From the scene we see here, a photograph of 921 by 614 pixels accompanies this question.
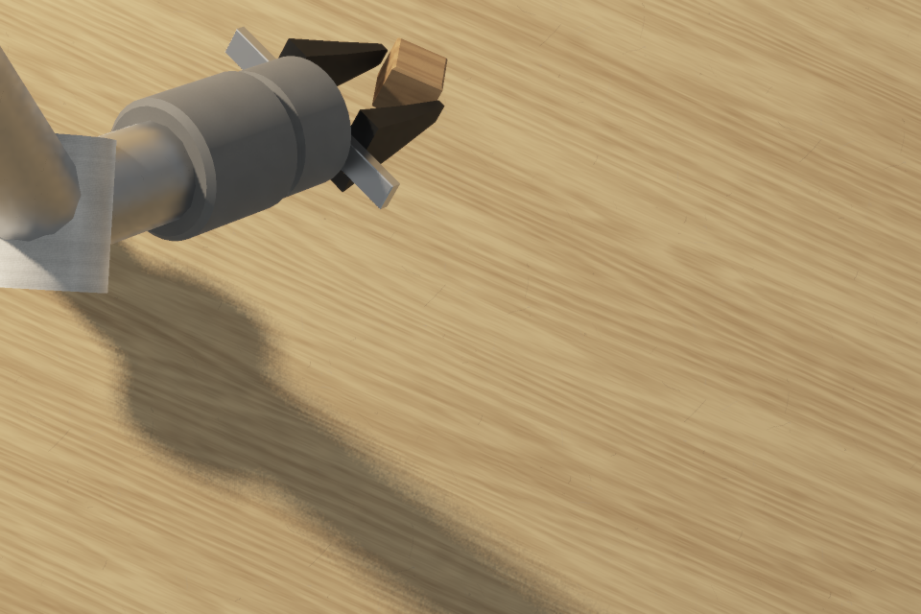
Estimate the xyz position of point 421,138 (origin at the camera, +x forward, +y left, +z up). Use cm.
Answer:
(175.4, 2.3, 9.9)

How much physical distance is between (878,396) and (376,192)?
49.4cm

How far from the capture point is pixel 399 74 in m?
1.413

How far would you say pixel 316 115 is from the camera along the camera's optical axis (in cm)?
133.7

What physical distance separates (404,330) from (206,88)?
464 mm

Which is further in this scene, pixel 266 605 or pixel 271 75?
pixel 266 605

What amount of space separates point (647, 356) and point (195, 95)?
20.47 inches

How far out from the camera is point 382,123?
53.77 inches

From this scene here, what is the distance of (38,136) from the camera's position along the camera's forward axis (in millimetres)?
1172

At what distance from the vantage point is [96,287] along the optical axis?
1.238m

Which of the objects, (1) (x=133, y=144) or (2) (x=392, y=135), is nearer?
(1) (x=133, y=144)

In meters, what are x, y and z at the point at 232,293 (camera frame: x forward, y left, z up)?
(1.754, 0.133, 0.008)

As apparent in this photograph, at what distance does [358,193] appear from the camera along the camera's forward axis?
5.754 ft

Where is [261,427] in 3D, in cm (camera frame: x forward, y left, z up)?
(175.4, 11.7, -7.0)

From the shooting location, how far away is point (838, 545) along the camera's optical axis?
175.5 cm

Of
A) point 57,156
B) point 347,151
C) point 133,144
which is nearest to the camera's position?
point 57,156

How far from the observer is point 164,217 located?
128.5 cm

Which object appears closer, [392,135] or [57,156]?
[57,156]

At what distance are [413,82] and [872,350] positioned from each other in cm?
44.9

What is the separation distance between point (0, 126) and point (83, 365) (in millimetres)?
624

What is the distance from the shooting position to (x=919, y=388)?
1.754 m

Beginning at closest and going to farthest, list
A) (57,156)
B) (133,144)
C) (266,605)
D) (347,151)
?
(57,156), (133,144), (347,151), (266,605)

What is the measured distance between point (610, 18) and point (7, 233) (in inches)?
24.31
